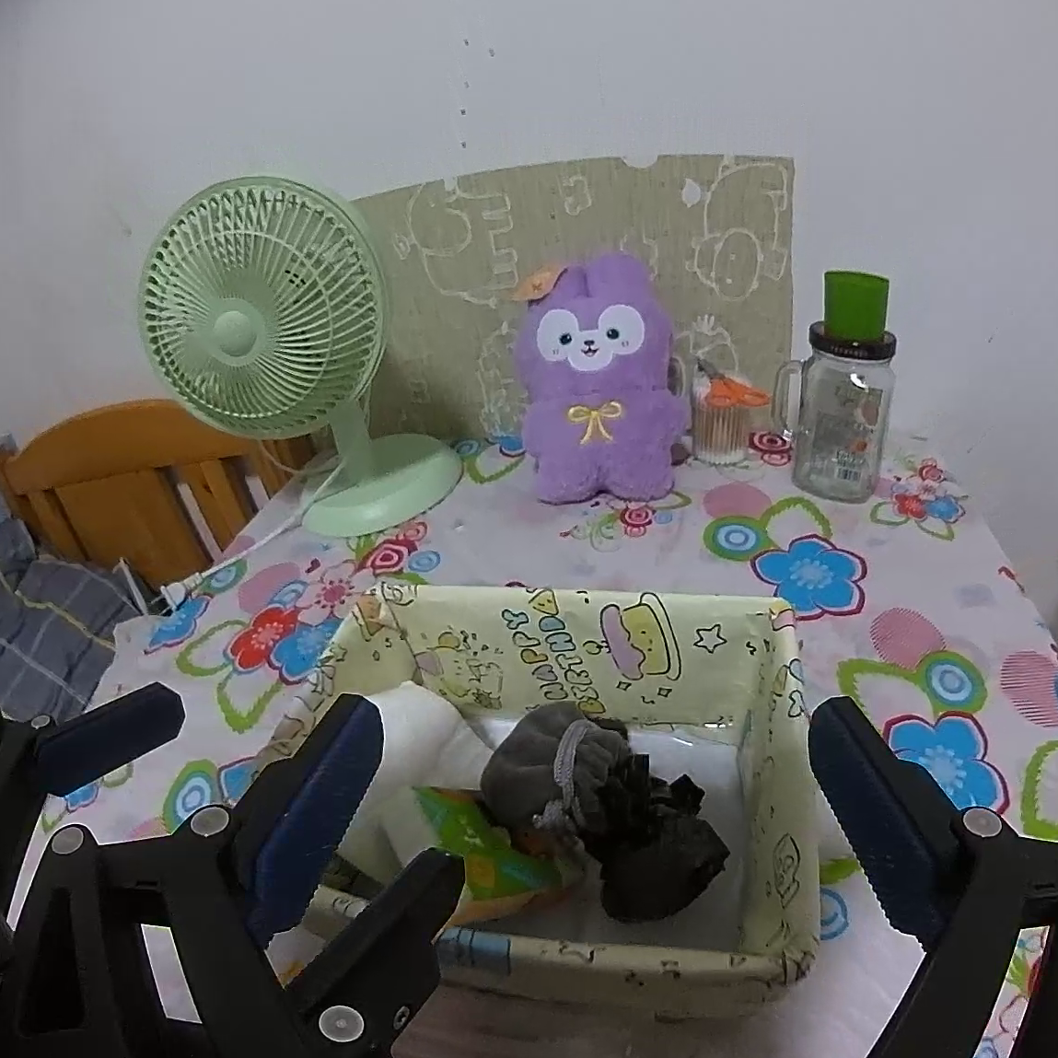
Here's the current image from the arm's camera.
Query: Tap the purple plush rabbit on its side nearest the green fan. Does it scoot left or right as the camera sees it?
Result: right
Query: If columns are counted from the image's right edge, is the green fan's column number minus the purple plush rabbit's positive or negative?
Result: positive
